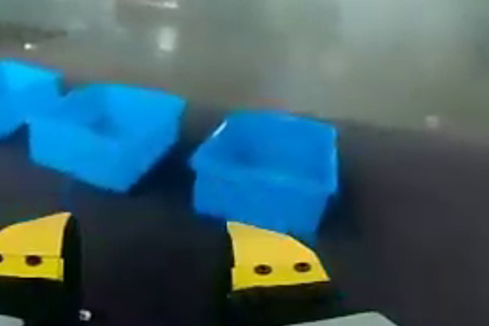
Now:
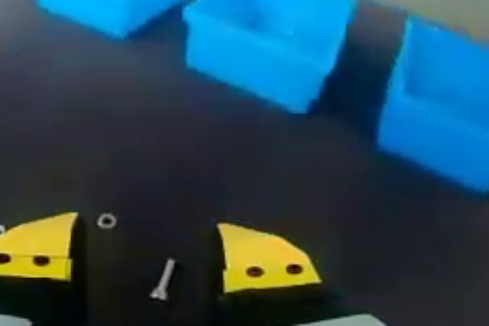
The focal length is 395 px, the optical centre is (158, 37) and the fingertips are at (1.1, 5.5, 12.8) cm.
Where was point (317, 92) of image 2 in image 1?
[138, 176]
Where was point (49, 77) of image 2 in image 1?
out of view
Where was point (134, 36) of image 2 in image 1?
out of view
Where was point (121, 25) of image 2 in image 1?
out of view
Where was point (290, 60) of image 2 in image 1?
[118, 151]
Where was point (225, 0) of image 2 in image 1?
[71, 110]
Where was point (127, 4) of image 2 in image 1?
out of view
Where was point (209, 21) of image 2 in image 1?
[45, 120]
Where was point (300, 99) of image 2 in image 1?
[122, 183]
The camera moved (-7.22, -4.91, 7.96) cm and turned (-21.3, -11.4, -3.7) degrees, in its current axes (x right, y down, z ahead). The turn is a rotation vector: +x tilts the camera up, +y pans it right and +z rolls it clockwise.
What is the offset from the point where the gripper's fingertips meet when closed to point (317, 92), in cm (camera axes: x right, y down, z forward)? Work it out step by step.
Same point in image 1: (138, 176)
Lens distortion: too large to triangulate
Depth ≈ 27.3 cm
Right of the camera ≈ 11.7 cm
Down from the camera ≈ 4.0 cm
From the fingertips = (right, down, depth) - fingertips = (11.7, 4.0, 27.3) - (1.1, 5.5, 12.8) = (10.6, -1.5, 14.5) cm
Between the fingers? no
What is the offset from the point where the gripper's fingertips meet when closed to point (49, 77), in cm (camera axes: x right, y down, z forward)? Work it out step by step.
Same point in image 1: out of view, so can't triangulate
Depth ≈ 29.6 cm
Right of the camera ≈ -8.4 cm
Down from the camera ≈ 3.1 cm
From the fingertips = (right, down, depth) - fingertips = (-8.4, 3.1, 29.6) - (1.1, 5.5, 12.8) = (-9.5, -2.4, 16.8) cm
Between the fingers? no
